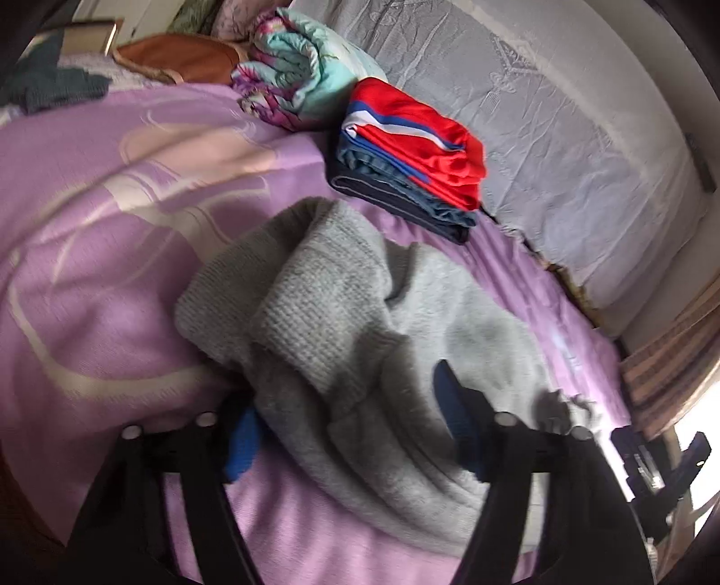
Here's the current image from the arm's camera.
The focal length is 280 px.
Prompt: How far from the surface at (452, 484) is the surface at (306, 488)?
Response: roughly 54 mm

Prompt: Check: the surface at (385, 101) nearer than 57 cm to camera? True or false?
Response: true

